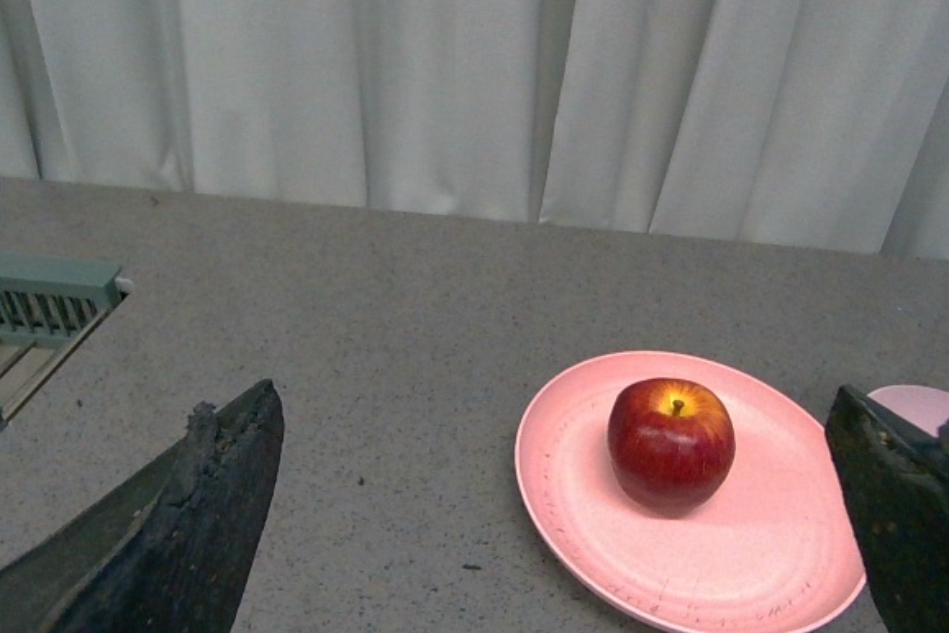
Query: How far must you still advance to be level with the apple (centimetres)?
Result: About 21.2 cm.
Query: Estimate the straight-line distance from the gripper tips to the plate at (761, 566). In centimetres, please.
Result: About 36.4 cm.
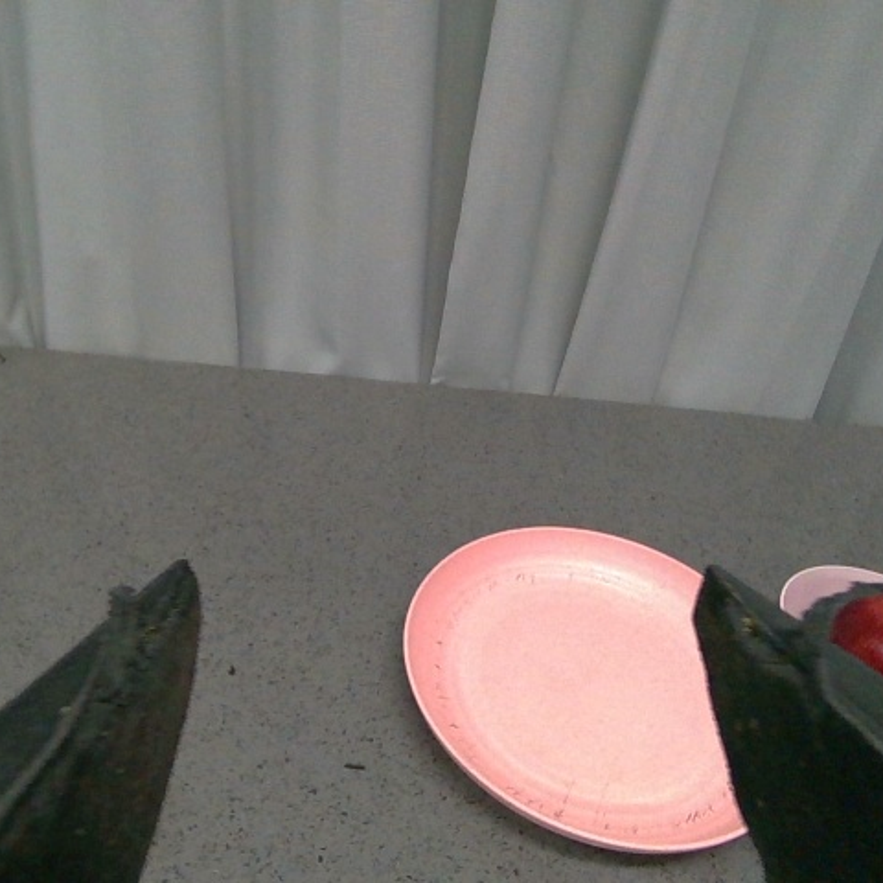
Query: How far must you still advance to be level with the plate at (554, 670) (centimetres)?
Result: About 24.1 cm.
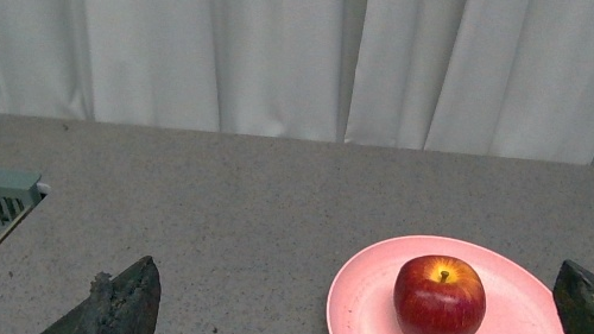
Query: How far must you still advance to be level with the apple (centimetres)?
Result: About 20.6 cm.
